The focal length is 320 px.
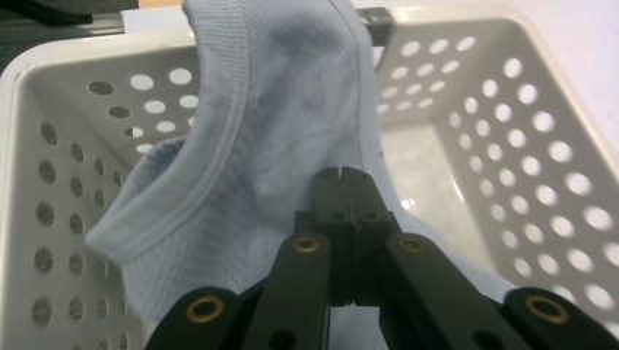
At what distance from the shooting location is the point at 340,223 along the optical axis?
0.263ft

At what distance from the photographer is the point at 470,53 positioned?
0.16 meters

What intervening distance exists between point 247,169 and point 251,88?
26mm

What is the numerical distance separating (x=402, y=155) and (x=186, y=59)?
0.14m

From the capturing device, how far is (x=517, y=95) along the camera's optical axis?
0.15m

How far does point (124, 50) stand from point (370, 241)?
0.11 m

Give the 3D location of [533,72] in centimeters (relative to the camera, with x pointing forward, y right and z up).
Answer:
(14.0, 10.0, 4.6)

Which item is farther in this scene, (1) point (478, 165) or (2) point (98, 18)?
(2) point (98, 18)

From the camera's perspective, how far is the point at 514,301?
0.188 ft

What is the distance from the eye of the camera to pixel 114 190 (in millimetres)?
150

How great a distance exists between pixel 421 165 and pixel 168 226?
15.6 cm

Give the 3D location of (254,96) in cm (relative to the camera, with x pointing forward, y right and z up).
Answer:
(9.8, -1.7, 2.4)

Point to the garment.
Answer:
(269,110)

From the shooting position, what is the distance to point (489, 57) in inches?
6.24

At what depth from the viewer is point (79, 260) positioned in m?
0.11

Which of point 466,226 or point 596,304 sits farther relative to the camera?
point 466,226

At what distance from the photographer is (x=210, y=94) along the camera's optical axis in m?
0.09

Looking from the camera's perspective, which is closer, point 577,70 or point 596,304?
point 596,304
